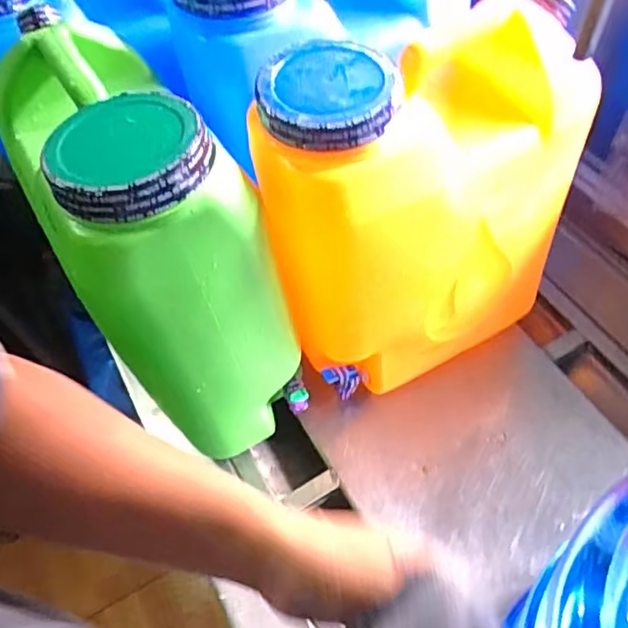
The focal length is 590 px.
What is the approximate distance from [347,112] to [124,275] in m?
0.22

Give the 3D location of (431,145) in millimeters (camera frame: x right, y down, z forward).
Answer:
(105, -149, 528)

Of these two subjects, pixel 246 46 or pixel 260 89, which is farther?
pixel 246 46

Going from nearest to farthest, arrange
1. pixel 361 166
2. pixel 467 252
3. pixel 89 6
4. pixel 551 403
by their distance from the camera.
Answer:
pixel 361 166, pixel 467 252, pixel 551 403, pixel 89 6

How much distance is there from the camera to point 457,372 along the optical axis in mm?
797

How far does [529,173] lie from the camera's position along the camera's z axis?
22.58 inches

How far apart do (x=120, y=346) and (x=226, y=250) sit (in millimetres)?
168

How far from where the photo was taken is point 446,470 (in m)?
0.72

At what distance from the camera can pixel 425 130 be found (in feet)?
1.71

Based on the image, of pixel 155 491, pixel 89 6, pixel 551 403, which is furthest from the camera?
pixel 89 6

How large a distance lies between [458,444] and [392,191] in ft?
1.24

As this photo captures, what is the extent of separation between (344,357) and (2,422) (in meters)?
0.43

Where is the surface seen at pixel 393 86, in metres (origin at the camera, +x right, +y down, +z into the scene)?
(0.066, -0.185, 0.491)

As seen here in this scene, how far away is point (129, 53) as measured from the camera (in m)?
0.62

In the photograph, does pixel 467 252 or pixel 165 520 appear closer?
pixel 165 520

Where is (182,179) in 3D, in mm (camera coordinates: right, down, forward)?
(-94, -96, 444)

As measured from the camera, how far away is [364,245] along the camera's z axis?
0.54 meters

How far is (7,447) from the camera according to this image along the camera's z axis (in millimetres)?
332

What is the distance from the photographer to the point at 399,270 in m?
0.58

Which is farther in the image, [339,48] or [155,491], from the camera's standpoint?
[339,48]

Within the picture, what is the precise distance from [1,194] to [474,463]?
137.5cm

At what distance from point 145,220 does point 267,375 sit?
24.8cm

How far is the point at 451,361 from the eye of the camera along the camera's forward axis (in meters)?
0.80
